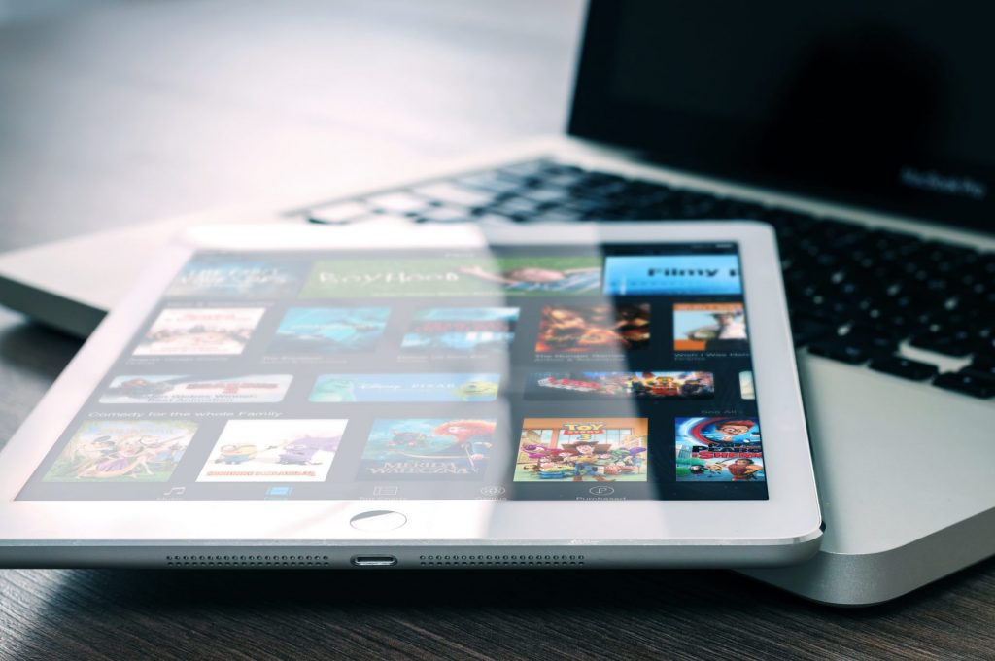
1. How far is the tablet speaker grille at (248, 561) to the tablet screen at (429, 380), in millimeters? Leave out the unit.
52
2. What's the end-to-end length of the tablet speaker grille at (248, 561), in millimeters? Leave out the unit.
27
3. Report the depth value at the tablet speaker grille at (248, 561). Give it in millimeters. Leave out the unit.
277
